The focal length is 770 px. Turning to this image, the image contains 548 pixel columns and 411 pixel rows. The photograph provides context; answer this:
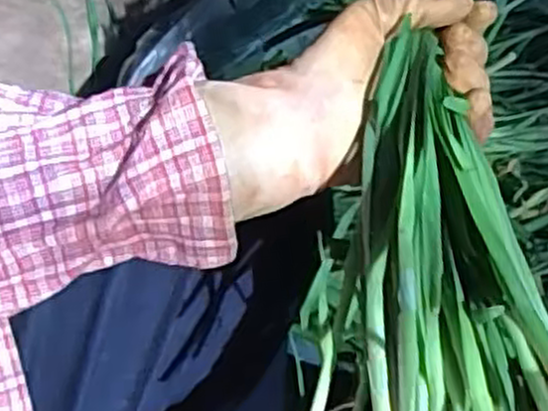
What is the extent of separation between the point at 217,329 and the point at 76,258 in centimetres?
13.9

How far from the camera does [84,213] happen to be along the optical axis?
0.357m

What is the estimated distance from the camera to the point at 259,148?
0.358 metres

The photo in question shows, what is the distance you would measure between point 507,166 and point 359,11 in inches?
11.75

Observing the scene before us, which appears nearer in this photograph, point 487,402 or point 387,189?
point 487,402

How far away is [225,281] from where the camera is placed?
0.456 m

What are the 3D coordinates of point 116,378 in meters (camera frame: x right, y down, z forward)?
(-0.088, 0.096, 0.453)

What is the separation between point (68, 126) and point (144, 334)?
14.2cm

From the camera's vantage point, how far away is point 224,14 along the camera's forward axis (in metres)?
0.726

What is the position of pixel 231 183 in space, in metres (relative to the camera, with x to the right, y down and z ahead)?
(-0.019, -0.011, 0.359)

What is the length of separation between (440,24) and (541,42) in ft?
1.223

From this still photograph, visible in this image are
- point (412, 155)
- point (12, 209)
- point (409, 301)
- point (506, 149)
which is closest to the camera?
point (409, 301)

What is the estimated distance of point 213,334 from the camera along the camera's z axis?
0.474m

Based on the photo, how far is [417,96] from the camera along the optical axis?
1.149 ft

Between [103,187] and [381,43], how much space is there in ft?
0.486

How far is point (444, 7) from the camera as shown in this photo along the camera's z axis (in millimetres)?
376

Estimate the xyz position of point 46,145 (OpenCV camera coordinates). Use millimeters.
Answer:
(-102, -28, 357)

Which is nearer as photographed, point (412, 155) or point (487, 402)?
point (487, 402)

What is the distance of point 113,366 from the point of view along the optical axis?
45.1cm

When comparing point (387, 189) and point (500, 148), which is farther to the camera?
point (500, 148)

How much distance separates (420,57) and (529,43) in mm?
387

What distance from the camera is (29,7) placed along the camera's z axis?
1.139 meters

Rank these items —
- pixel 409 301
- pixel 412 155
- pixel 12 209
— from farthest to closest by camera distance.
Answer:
pixel 12 209 > pixel 412 155 > pixel 409 301
